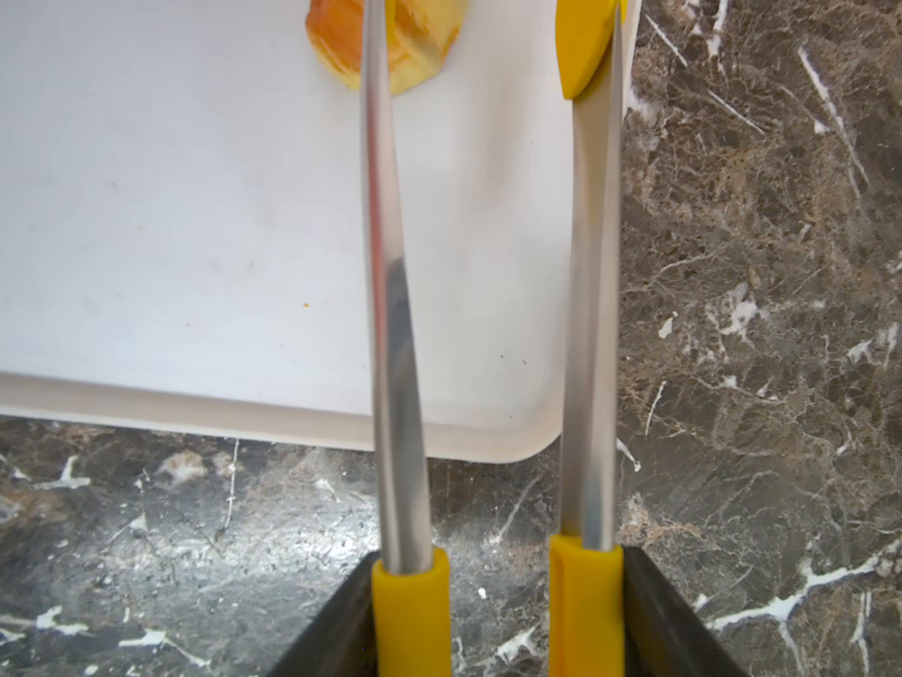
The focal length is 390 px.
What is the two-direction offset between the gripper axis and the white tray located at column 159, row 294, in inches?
left: 4.9 and up: 1.6
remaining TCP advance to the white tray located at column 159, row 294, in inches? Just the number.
2.7
